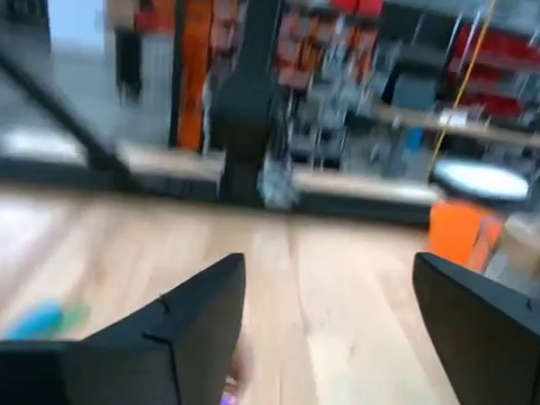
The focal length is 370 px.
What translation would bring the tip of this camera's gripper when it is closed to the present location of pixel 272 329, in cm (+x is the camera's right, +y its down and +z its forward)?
(-1.5, 8.4, 18.9)

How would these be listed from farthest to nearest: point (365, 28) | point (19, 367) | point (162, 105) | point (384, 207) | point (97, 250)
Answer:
1. point (162, 105)
2. point (365, 28)
3. point (384, 207)
4. point (97, 250)
5. point (19, 367)

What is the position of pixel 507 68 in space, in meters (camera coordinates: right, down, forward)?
(2.593, -1.466, 3.798)

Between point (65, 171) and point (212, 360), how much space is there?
1.511ft

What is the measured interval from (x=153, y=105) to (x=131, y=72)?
839 millimetres

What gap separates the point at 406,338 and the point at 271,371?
127mm

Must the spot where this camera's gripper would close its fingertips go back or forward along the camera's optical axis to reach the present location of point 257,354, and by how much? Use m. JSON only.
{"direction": "forward", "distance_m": 0.163}

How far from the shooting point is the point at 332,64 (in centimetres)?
189.3

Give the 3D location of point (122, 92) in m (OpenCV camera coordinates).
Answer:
(-1.218, -0.907, 3.094)

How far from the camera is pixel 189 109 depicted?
89.23 inches

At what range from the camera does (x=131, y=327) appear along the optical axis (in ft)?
0.21

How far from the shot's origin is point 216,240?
1.334 ft

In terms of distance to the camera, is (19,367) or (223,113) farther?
(223,113)

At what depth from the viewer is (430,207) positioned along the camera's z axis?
0.54m

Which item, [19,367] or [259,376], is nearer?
[19,367]

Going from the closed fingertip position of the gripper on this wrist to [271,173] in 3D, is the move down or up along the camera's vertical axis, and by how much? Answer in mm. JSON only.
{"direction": "up", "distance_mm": 58}

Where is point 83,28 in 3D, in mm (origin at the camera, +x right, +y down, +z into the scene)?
(-1807, -1693, 3658)

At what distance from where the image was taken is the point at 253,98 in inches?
17.09

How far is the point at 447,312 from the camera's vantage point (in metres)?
0.08

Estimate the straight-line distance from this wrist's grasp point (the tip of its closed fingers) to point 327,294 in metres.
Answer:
0.25

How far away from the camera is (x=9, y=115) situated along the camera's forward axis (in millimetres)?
2838

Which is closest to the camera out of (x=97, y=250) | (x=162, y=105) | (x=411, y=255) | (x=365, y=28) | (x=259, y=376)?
(x=259, y=376)

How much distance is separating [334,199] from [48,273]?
13.77 inches

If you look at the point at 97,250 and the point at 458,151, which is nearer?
the point at 97,250

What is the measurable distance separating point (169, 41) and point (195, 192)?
1985mm

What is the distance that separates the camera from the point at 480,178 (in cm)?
163.9

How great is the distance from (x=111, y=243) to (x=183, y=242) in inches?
2.73
